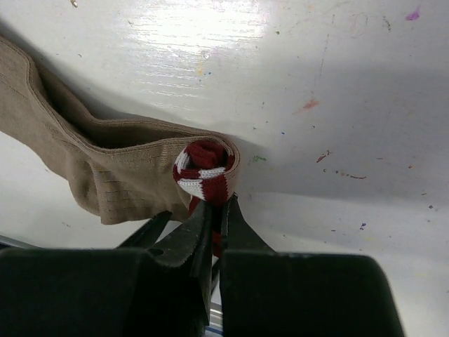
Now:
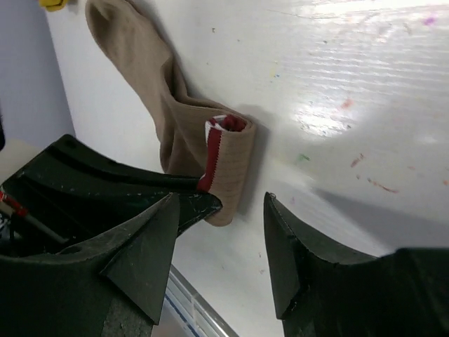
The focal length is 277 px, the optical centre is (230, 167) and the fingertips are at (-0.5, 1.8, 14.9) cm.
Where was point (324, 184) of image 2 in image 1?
[287, 179]
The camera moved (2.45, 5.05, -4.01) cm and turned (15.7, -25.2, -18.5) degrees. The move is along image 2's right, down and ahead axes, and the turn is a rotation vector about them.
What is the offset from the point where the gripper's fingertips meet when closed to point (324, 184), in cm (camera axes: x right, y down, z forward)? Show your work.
Same point in image 1: (287, 179)
Lens distortion: small
With the camera's turn undone = (287, 179) rotated by (-15.7, 25.2, 18.5) degrees = (421, 317)
Parallax in y = 317 - 184 = 133 px
Pixels from centre = 317 - 167 = 150 px
Depth = (focal length * move down - pixels from centre * move ahead) / parallax = (277 * 5.05 - 150 * (-4.01)) / 133 = (1398.85 - (-601.5)) / 133 = 2000.35 / 133 = 15.0 cm
Right of the camera = (x - centre x) * depth / focal length = (324 - 230) * 15.0 / 277 = 5.1 cm
Down from the camera = (y - centre y) * depth / focal length = (184 - 167) * 15.0 / 277 = 0.9 cm
From the fingertips = (right, down, depth) - fingertips = (5.1, 0.9, 15.0) - (-0.5, 1.8, 14.9) = (5.6, -0.9, 0.1) cm
Would the fingertips close on that exact spot? no
